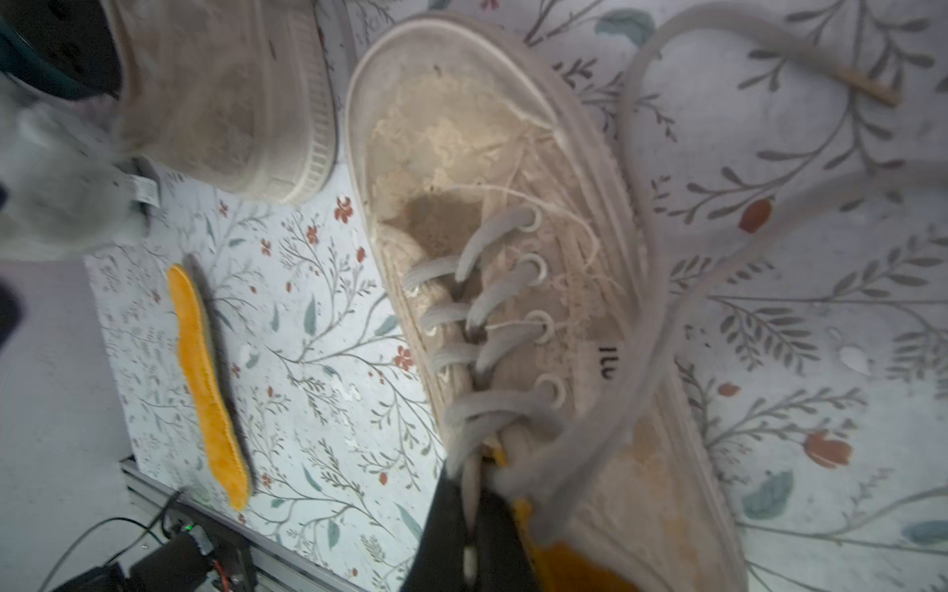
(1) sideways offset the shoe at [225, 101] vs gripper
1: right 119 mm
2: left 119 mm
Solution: 2
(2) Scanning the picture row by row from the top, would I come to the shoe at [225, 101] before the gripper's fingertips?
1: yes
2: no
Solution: 1
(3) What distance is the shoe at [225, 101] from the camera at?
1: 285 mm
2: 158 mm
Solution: 2
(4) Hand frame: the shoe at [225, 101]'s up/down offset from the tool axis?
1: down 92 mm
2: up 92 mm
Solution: 2
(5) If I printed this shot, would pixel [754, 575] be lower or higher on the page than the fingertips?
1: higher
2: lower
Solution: 2
